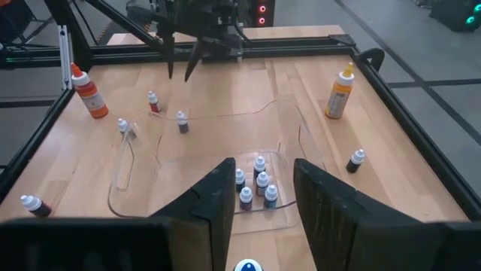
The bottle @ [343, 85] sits forty-one centimetres from the gripper's fingertips.
